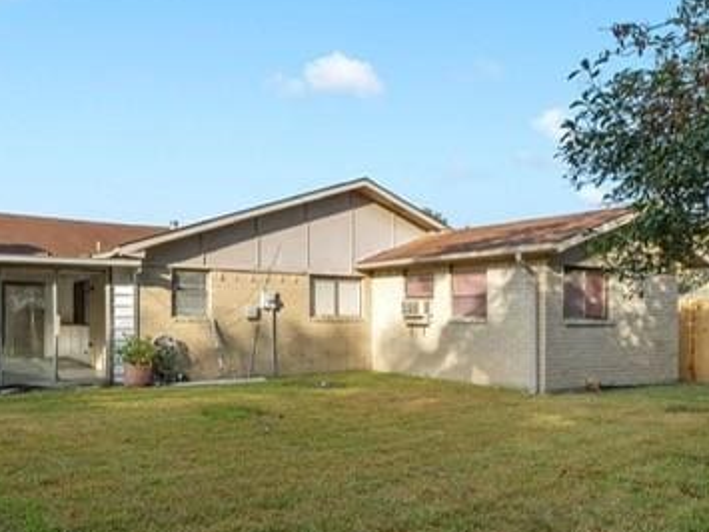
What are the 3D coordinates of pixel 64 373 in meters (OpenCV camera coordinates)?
(-5.65, 2.09, 13.84)

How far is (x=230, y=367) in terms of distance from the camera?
14.9m

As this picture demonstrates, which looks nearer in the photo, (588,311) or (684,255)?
(684,255)

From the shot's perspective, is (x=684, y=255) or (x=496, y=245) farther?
(x=496, y=245)

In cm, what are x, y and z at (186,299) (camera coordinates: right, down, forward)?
(-338, 67, 1462)

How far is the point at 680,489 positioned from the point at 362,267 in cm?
1089

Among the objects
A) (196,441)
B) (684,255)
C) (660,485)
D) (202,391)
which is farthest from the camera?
(202,391)

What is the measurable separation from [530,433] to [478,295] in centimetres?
601

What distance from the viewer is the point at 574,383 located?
13987mm

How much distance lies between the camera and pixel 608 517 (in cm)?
534

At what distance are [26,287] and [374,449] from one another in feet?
29.8

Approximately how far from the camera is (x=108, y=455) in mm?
6764

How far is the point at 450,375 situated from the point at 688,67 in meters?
10.9

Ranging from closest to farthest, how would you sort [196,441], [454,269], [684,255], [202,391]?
1. [684,255]
2. [196,441]
3. [202,391]
4. [454,269]

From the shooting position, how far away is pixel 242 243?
50.0 feet

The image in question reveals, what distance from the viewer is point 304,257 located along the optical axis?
633 inches

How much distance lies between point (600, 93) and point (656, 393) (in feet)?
32.5

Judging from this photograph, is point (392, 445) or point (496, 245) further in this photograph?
point (496, 245)

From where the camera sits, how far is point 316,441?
25.8 feet

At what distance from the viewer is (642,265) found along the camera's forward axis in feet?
17.2

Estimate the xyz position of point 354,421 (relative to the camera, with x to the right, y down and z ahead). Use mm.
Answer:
(-17, 1941, 9334)

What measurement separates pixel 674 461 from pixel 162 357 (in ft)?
30.0

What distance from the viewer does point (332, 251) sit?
16561 mm
